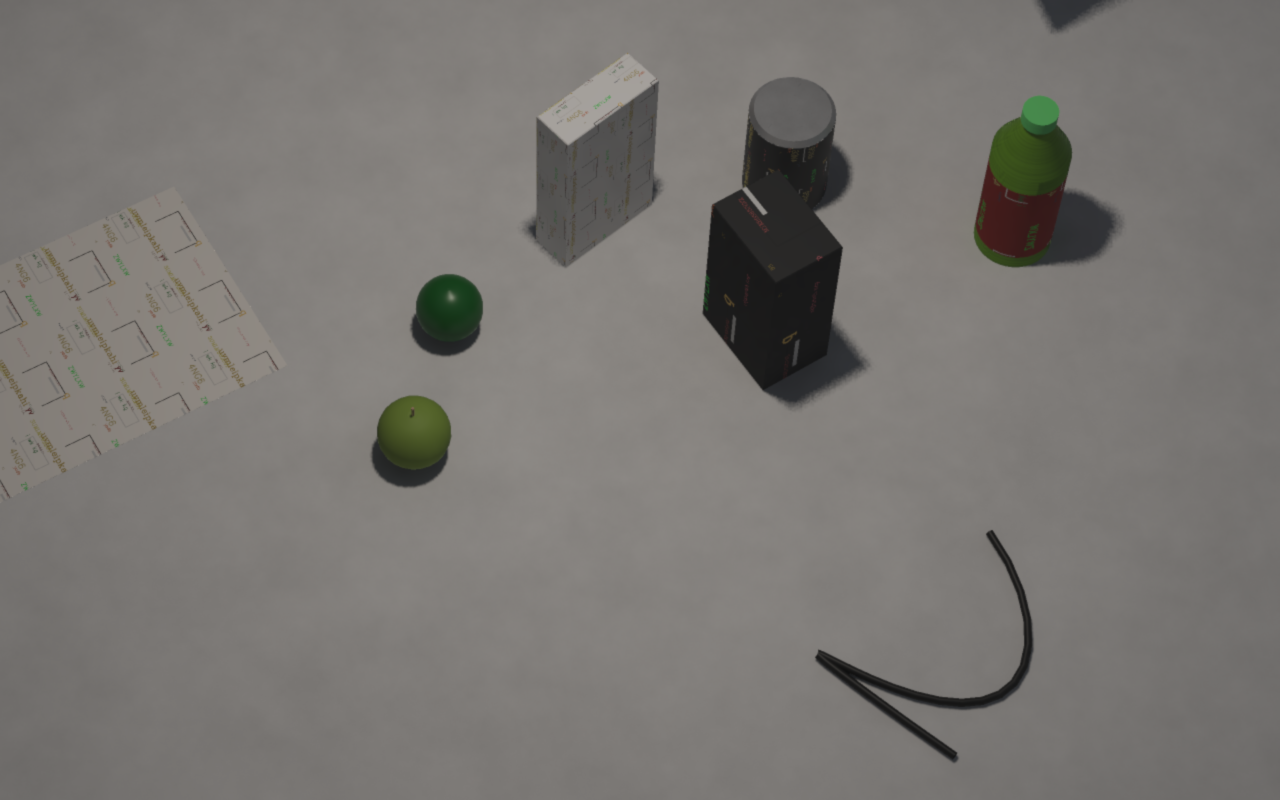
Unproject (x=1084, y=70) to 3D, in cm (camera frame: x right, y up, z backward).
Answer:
(39.8, 29.5, -286.5)

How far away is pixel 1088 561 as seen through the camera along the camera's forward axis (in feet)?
8.552

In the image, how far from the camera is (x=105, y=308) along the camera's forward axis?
8.872 ft

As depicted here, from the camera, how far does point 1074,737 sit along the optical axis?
2.525 m

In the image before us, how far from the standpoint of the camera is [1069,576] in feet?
8.527

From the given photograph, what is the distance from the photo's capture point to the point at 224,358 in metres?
2.682

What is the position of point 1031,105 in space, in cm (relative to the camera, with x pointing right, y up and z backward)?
(32.0, 24.1, -261.8)

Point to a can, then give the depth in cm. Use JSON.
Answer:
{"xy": [791, 135], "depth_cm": 268.3}

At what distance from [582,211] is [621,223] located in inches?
3.06

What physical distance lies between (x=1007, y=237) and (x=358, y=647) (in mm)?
655

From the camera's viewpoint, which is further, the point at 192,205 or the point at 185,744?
the point at 192,205

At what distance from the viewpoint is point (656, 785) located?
2.493 m

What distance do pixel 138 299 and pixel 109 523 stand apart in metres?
0.216

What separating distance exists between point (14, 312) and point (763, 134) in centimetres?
64.8

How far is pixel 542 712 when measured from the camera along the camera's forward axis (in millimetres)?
2522

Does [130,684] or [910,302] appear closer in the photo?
[130,684]

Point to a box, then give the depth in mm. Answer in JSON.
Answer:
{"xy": [595, 159], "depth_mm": 2639}

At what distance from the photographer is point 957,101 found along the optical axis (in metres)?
2.843
